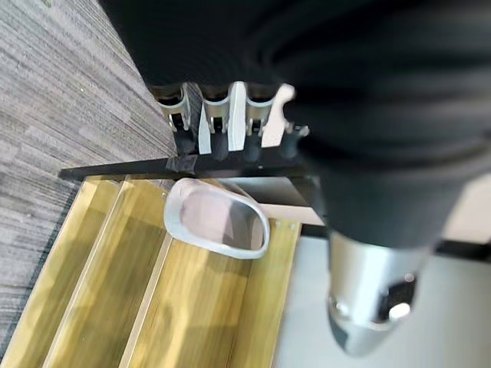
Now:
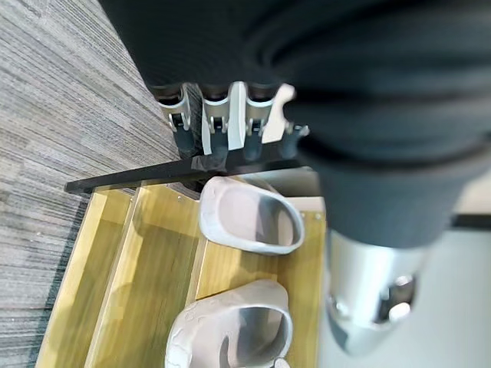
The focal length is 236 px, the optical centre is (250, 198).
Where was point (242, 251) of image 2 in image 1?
[209, 252]
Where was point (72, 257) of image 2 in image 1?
[57, 241]
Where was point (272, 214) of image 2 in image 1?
[246, 218]
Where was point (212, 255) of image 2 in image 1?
[177, 252]
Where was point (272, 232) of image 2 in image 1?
[244, 236]
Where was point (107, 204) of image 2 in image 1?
[96, 193]
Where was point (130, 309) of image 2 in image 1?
[103, 296]
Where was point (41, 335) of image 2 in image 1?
[21, 312]
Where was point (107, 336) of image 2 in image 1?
[77, 320]
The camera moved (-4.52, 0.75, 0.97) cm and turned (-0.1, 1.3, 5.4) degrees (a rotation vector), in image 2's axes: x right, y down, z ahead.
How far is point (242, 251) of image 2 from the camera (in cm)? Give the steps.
Same point in image 1: (209, 252)
Lens distortion: small
Without the rotation = (209, 252) rotated by (0.1, -1.3, -5.4) degrees = (209, 256)
Shift in x = 209 − 242 = -33 px
Pixels from centre = 209 − 250 = -41 px
Depth = (focal length × move right − pixels from centre × move ahead) / shift = (236 × (-4.52) − (-41) × 0.97) / (-33) = (-1066.72 − (-39.77)) / (-33) = -1026.95 / (-33) = 31.1 cm
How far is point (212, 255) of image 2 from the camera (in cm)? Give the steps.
Same point in image 1: (177, 252)
Lens distortion: small
Without the rotation = (177, 252) rotated by (0.1, -1.3, -5.4) degrees = (177, 259)
Shift in x = 177 − 212 = -35 px
Pixels from centre = 177 − 250 = -73 px
Depth = (focal length × move right − pixels from centre × move ahead) / shift = (236 × (-4.52) − (-73) × 0.97) / (-35) = (-1066.72 − (-70.81)) / (-35) = -995.91 / (-35) = 28.5 cm
